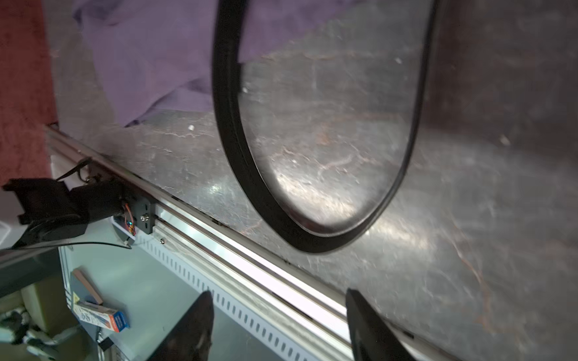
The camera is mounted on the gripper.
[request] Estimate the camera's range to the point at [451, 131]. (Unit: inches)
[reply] Roughly 7.2 in from the viewpoint.
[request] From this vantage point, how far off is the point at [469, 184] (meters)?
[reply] It's 0.185 m away.
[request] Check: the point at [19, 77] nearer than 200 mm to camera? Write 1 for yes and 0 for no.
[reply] 0
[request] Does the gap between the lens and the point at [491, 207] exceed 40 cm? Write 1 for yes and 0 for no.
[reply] 0
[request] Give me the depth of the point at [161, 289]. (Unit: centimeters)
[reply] Close to 43.0 cm.
